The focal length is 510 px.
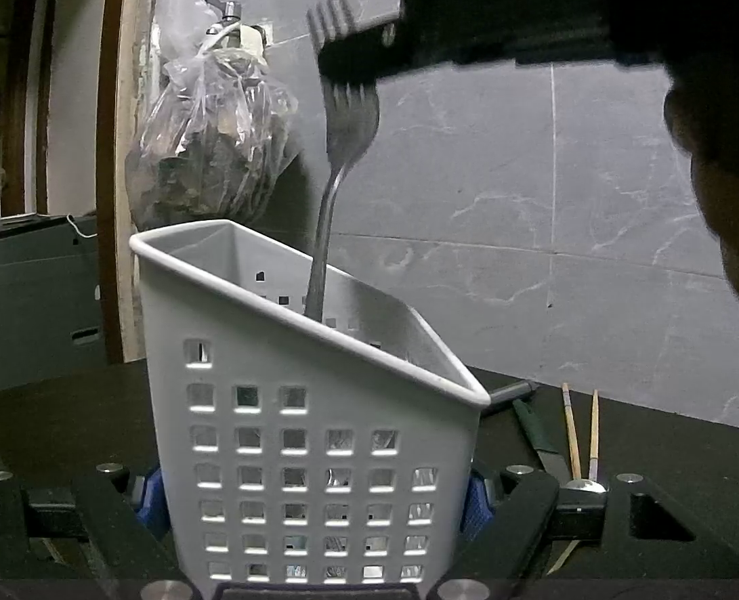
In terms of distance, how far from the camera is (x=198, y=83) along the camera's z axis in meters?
0.551

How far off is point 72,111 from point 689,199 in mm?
1606

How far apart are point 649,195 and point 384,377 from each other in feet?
1.473

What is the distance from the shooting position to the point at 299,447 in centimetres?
11.1

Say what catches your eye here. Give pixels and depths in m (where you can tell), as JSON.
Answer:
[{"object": "fork", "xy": [341, 176]}, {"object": "utensil holder", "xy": [310, 440], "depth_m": 0.109}, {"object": "table", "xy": [717, 508], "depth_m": 0.274}]

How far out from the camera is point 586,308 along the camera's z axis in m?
0.497

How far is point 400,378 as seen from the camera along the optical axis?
4.21 inches

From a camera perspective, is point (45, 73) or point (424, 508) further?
point (45, 73)

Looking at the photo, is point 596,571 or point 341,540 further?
point 341,540

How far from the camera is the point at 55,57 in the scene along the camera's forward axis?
1.392 m

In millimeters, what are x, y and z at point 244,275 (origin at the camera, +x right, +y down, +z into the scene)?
(-49, -10, 194)

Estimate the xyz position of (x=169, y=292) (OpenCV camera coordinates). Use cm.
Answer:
(-4.2, -0.2, 10.0)

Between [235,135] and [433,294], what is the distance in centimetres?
30.3

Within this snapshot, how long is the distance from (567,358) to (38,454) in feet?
1.675

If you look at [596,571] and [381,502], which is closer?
[596,571]

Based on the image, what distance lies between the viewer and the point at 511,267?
0.543m

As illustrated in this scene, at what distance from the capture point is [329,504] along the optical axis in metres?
0.114

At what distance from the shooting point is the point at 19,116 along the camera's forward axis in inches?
57.63
